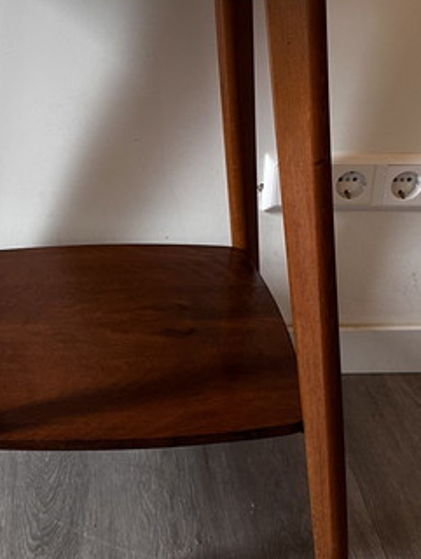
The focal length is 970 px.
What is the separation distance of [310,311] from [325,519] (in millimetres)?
195

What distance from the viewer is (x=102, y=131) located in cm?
114

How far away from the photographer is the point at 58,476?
1.10m

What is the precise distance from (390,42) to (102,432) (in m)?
0.59

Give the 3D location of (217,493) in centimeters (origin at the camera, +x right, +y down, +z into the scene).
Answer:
(1, 23, 109)

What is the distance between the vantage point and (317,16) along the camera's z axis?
2.41 ft

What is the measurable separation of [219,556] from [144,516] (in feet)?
0.31

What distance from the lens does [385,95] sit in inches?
46.0

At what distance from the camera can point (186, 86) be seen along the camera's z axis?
1.13m

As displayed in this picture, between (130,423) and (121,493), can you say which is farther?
(121,493)

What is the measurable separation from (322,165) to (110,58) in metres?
0.41

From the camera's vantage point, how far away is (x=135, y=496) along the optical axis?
1.08 m

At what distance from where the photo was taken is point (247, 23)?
40.9 inches

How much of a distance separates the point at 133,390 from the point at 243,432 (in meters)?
0.11

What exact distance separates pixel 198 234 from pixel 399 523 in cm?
41

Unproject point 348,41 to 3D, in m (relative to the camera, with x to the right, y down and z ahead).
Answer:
(0.16, -0.28, 1.14)

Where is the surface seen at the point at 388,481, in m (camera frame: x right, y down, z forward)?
(0.20, 0.22, 1.14)

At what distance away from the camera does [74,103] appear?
1118mm

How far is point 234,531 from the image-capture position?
1.04m

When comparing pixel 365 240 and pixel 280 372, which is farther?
pixel 365 240
